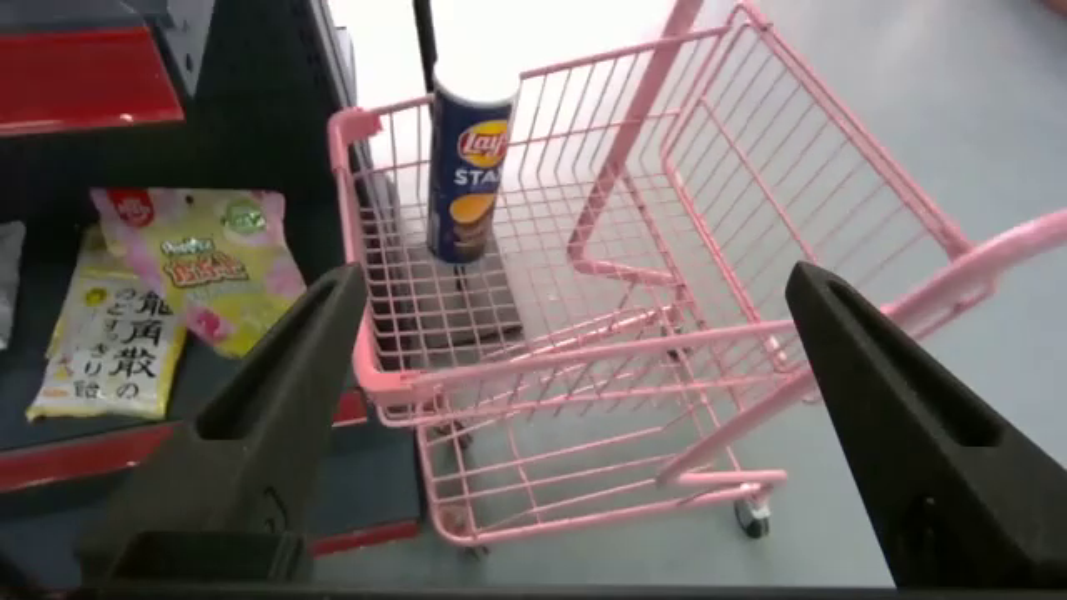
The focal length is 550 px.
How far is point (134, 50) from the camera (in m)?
0.235
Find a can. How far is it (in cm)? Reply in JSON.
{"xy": [475, 92], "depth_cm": 42.2}
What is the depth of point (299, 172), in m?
0.687
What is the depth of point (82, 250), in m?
0.652
